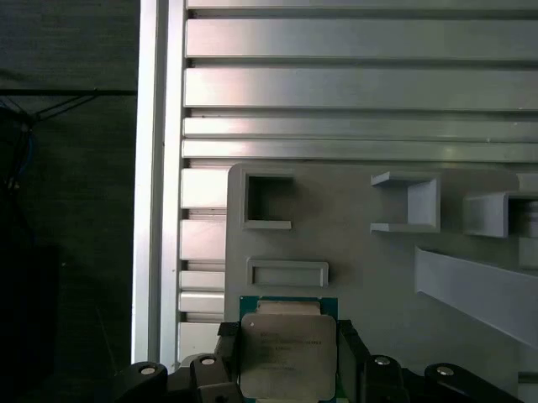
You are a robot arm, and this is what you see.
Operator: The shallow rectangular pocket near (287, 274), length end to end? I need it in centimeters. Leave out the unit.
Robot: 5.7
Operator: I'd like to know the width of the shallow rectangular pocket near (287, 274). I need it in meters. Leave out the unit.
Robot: 0.020
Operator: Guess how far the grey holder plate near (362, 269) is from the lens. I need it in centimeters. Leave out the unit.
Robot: 24.7
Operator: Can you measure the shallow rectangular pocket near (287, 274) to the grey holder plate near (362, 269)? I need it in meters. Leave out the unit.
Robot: 0.056
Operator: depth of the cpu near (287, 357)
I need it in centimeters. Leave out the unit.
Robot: 14.8
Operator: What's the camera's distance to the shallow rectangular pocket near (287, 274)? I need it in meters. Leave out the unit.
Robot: 0.241
